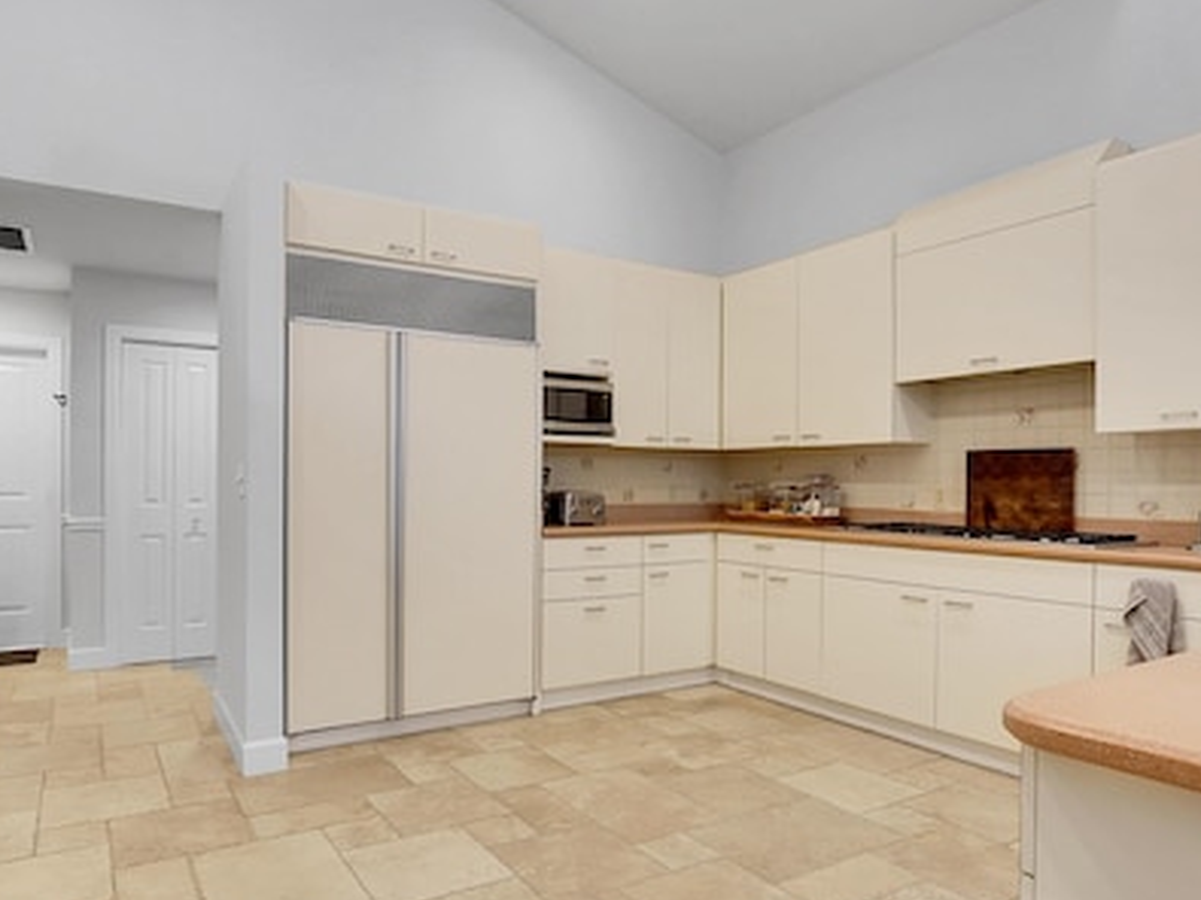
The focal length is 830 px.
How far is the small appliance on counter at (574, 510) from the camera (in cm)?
439.8
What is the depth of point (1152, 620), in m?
2.677
